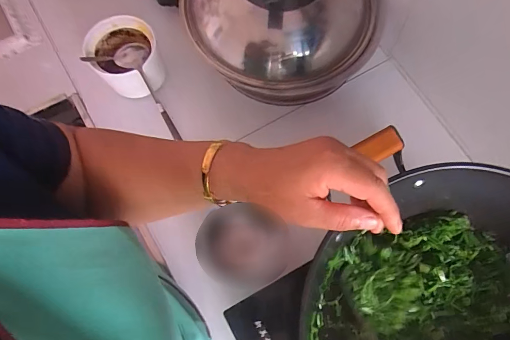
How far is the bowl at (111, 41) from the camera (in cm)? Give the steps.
Edge pixels: (125, 14), (125, 98)
Physical size: about 15.8 cm
Apparent size = 98 - 14 = 84 px
Focal length: about 350 px
Depth = focal length * physical size / apparent size = 350 * 15.8 / 84 = 65.8 cm
